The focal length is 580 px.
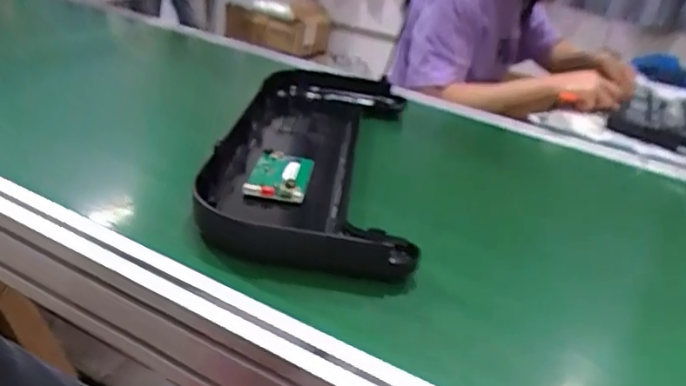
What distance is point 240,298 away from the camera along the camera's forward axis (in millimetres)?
459

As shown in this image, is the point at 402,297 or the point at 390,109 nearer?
the point at 402,297

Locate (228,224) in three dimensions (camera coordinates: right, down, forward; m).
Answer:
(-0.098, 0.027, 0.497)

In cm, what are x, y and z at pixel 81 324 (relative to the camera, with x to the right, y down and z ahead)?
(-23.0, 11.6, 51.3)

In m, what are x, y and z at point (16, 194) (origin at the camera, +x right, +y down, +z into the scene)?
(-0.311, 0.001, 0.556)

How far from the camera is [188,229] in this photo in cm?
52.2

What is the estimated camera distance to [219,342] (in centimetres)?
43.9

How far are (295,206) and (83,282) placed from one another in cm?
21.1

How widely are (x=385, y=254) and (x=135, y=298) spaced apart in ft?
0.674

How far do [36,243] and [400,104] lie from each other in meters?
0.554

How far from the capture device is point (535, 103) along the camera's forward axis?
1.015 meters

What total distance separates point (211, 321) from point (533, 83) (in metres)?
0.719

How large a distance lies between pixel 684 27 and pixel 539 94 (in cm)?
133.8

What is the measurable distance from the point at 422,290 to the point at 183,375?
21.7cm

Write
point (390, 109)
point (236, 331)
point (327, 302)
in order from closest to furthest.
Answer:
point (236, 331) → point (327, 302) → point (390, 109)

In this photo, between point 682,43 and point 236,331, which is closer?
point 236,331

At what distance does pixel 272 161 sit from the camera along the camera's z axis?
67.7cm

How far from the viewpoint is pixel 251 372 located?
1.414 feet

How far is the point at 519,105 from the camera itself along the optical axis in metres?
1.037

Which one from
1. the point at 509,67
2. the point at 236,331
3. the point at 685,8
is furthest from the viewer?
the point at 685,8

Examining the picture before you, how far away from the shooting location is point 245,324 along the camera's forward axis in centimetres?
43.1

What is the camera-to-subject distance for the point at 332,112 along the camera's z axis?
906 mm
